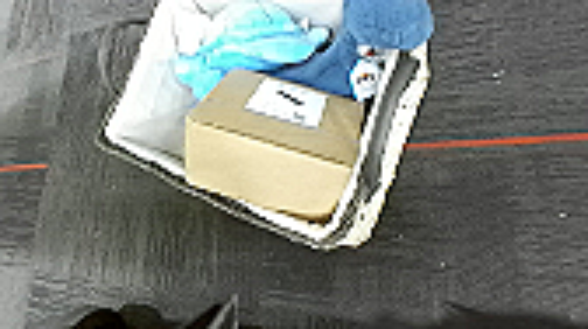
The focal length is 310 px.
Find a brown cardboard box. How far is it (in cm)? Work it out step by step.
Pixel: (274, 162)
Endpoints: (187, 120), (352, 166)
Size in the image = √((352 − 187)² + (166 − 120)²) = 171 px
Real size ≈ 15.9 cm
Distance = focal length × real size / size in the image = 310 × 15.9 / 171 = 28.8 cm
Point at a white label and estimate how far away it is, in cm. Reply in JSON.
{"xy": [281, 99], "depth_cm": 34.3}
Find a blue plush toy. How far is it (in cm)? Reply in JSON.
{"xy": [386, 26], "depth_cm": 25.6}
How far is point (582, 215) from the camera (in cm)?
35.2
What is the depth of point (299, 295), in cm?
46.5
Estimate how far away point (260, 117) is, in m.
0.31
